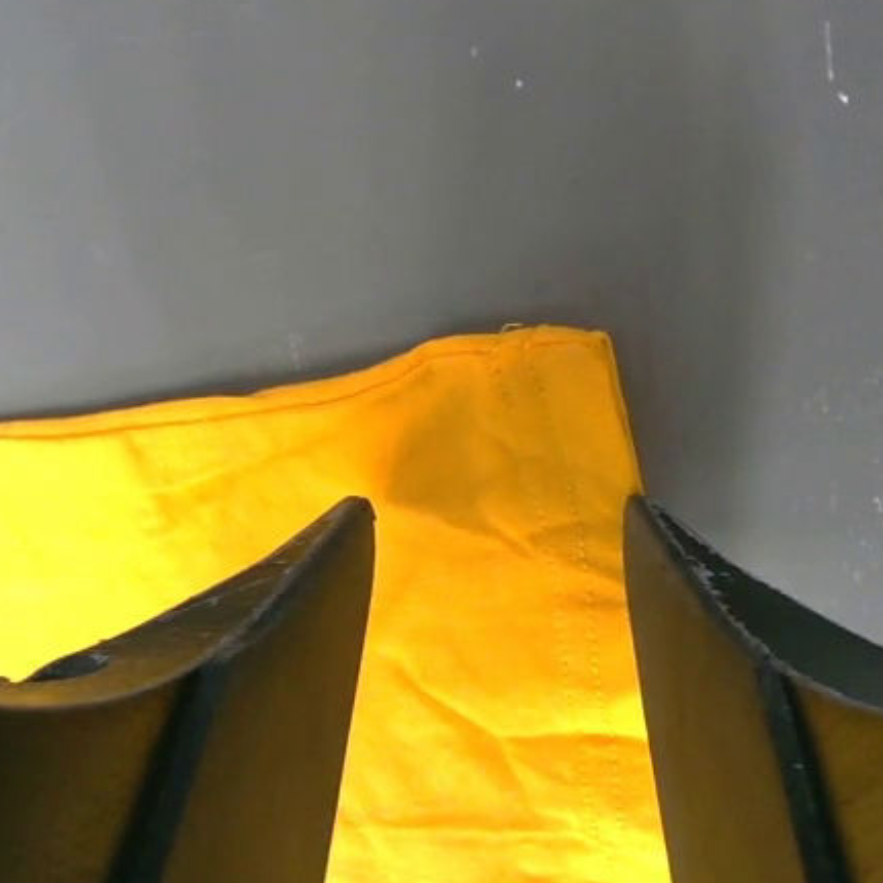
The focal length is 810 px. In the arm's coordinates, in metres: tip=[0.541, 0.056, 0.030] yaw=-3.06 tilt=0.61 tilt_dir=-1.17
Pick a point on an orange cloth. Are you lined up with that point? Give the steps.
Orange cloth: at (29, 539)
Where the gripper would land if lowered straight down: (503, 502)
Error right in the picture ≈ -0.112 m
Error up in the picture ≈ -0.022 m
Picture right, in the arm's axes = (cos(yaw), sin(yaw)) = (cos(-3.06), sin(-3.06)) = (-0.997, -0.082)
Picture up, in the arm's axes = (-sin(yaw), cos(yaw)) = (0.082, -0.997)
Move = error right · picture right + error up · picture up = -0.112 · (-0.997, -0.082) + (-0.022) · (0.082, -0.997) = (0.110, 0.031) m
New position = tip + move = (0.541, 0.056) + (0.110, 0.031) = (0.651, 0.087) m
Length of the move = √(0.110² + 0.031²) = 0.114 m
Lined up (within 0.02 m)? 0.114 ≥ 0.02, so no
